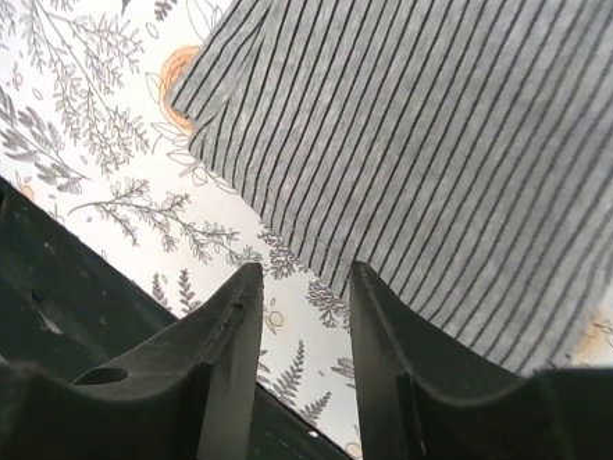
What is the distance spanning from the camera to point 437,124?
0.21 metres

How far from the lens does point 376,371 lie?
90 mm

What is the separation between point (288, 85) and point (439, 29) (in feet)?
0.22

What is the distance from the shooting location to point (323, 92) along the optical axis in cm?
22.6

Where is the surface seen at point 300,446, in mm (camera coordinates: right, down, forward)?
(-3, 109, 279)

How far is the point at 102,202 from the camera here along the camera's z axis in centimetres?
29.9

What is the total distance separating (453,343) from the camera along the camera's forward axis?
92 mm

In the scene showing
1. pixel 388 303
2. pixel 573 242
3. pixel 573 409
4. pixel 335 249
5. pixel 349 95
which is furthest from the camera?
pixel 335 249

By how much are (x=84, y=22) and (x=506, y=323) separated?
9.77 inches

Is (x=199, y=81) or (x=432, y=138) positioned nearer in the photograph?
(x=432, y=138)

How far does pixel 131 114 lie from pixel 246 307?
19.7cm

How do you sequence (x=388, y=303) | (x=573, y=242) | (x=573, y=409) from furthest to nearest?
1. (x=573, y=242)
2. (x=388, y=303)
3. (x=573, y=409)

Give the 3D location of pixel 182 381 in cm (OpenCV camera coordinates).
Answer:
(-1.6, 1.9, 7.1)

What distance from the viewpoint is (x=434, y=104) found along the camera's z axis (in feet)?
0.68

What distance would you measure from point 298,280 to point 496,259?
0.09m

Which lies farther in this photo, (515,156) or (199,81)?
(199,81)

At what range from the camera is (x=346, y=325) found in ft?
0.82

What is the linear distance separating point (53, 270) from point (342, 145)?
0.21 meters

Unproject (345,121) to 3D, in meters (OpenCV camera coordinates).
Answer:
(0.016, -0.045, 0.224)

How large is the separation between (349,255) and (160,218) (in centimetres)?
10.6

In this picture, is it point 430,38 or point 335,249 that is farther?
point 335,249

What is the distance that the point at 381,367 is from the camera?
0.08 m

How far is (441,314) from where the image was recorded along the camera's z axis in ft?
0.75
